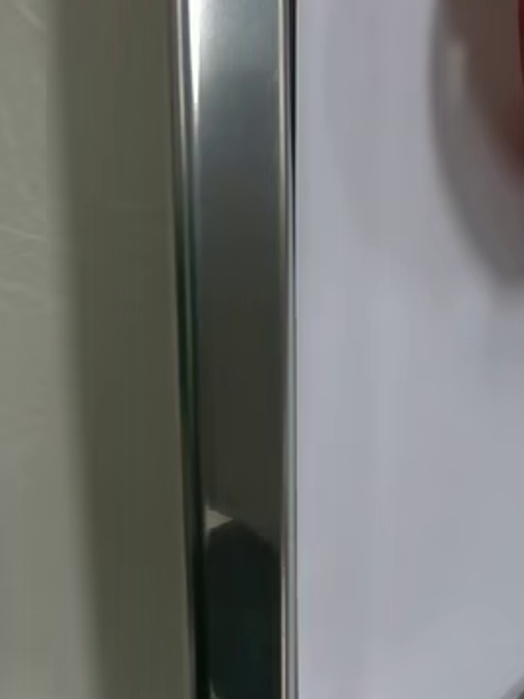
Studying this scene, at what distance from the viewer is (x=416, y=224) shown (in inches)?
4.55

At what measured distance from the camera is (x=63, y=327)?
98 mm

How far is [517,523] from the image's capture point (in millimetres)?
130

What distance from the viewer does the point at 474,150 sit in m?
0.117

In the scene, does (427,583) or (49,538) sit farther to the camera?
(427,583)

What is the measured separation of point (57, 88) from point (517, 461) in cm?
9.0

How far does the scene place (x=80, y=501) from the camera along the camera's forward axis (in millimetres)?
101

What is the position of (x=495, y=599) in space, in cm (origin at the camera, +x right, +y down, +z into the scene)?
(4.1, 4.4, 13.1)

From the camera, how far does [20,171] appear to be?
9.5 cm

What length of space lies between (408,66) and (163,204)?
40 mm

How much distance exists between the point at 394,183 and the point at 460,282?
0.061 feet

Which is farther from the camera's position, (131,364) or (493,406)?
(493,406)

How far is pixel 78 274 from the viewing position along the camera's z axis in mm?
98

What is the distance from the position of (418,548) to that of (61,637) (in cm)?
5.8

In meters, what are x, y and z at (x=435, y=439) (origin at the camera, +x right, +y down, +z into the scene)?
(0.028, 0.015, 0.122)

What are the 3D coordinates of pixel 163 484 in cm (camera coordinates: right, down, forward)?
(-1.4, 1.9, 10.6)

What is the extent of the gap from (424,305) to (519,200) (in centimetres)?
2.2

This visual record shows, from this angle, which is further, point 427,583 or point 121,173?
point 427,583

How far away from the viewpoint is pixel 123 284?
0.329 feet

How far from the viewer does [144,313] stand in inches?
4.00

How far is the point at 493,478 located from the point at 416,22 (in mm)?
70
